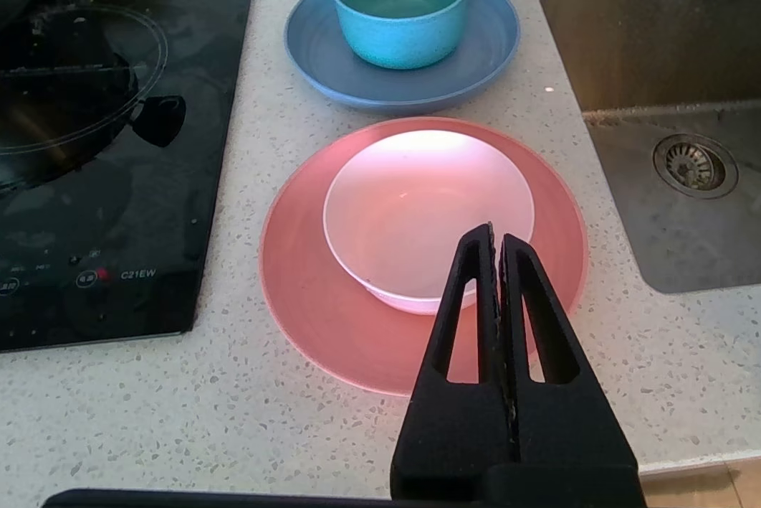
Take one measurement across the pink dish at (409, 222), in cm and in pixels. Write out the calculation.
Physical size ≈ 10.9 cm
Endpoints: (346, 270), (501, 153)
Size in the image = √((501 - 346)² + (270 - 153)²) = 194 px
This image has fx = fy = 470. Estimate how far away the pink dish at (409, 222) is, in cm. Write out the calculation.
Distance = focal length × physical size / size in the image = 470 × 10.9 / 194 = 26.4 cm
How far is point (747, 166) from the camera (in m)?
0.60
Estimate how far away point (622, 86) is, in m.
0.58
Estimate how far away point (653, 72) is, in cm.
57.6
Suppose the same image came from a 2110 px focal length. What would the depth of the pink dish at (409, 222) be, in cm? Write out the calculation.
Distance = focal length × physical size / size in the image = 2110 × 10.9 / 194 = 118.6 cm
